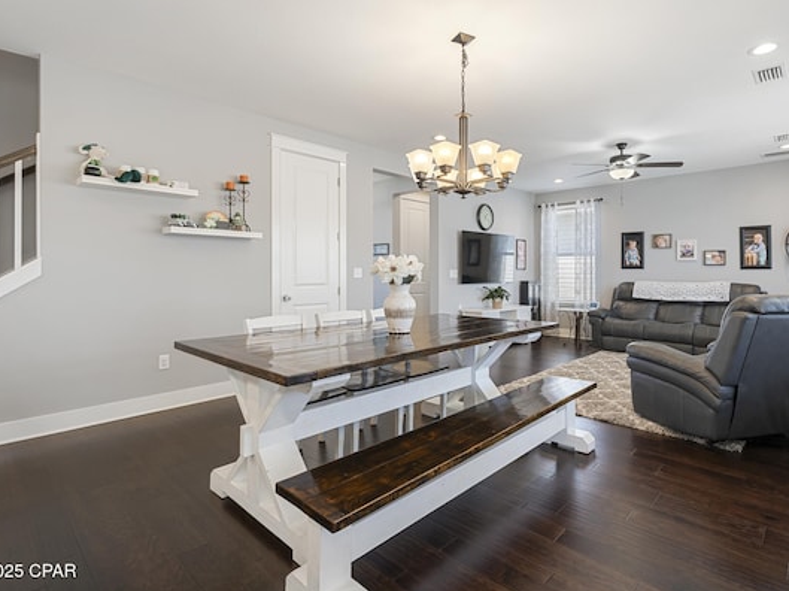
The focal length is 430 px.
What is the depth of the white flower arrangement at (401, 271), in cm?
264.3
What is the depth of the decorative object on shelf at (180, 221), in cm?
364.5
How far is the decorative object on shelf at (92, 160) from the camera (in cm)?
319.9
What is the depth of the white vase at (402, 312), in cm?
268.0
